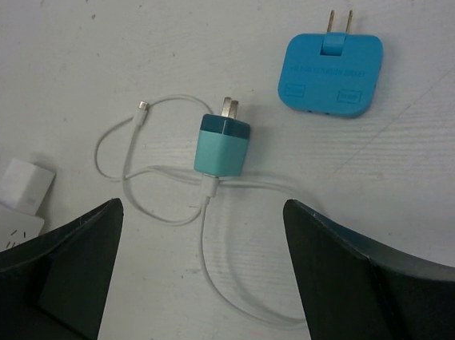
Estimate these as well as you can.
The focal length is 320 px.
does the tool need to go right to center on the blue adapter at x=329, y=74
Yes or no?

yes

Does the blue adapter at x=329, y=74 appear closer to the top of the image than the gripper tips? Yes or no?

yes

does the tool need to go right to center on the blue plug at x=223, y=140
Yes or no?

yes

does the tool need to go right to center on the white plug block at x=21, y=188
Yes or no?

no

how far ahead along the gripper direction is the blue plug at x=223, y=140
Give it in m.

~0.080 m

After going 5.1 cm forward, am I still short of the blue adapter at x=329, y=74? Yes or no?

yes

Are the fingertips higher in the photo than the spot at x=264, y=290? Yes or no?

yes

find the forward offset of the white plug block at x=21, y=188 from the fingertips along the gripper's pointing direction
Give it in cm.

~13.6 cm

